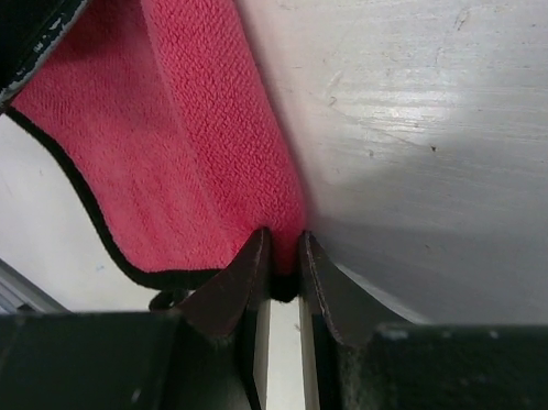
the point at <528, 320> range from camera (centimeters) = 11.2
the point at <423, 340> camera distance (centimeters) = 3.3
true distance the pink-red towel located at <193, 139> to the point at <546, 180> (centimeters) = 10.6
